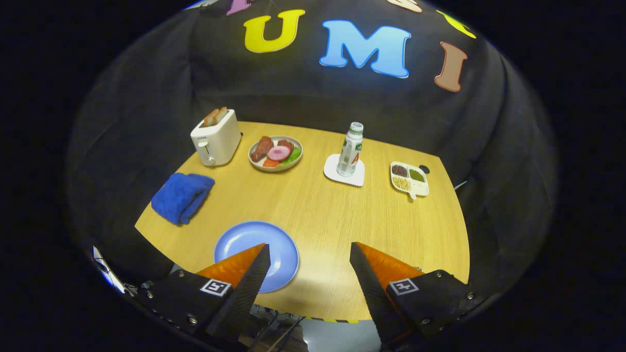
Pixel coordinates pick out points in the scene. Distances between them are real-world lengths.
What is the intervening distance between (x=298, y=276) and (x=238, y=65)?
0.98 meters

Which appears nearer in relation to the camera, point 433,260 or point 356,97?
point 433,260

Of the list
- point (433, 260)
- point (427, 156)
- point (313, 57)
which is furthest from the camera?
point (427, 156)

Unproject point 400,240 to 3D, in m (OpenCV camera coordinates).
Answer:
(0.236, 0.197, 0.376)

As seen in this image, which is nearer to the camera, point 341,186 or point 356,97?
point 341,186

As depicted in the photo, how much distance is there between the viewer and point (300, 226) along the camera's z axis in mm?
409

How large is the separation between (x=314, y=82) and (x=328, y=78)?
6.5 cm

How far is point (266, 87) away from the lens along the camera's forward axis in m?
0.67

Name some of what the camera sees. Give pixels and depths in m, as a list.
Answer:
- round blue plate [252,241]: 0.359 m
- light wooden table [329,221]: 0.424 m

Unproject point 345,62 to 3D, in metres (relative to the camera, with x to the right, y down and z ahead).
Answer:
(0.123, -0.491, 0.489)

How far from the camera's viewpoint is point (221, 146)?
0.52 m

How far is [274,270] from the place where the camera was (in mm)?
312

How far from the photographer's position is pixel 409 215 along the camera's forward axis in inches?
17.27

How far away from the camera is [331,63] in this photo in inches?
19.99

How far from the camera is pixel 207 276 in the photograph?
0.07 meters

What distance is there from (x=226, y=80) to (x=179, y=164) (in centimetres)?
67.8

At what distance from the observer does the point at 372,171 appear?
580 mm

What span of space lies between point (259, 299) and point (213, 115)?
66.3 cm
